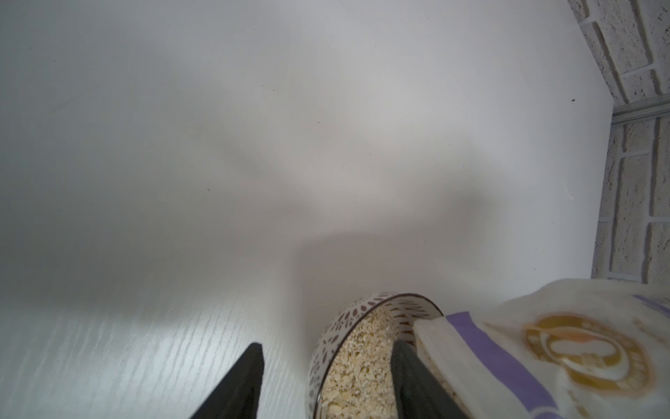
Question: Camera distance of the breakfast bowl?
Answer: around 14.0 centimetres

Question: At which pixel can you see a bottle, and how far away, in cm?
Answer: no bottle visible

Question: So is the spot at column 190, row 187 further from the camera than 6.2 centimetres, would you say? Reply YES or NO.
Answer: YES

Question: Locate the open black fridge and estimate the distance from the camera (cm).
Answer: open black fridge not visible

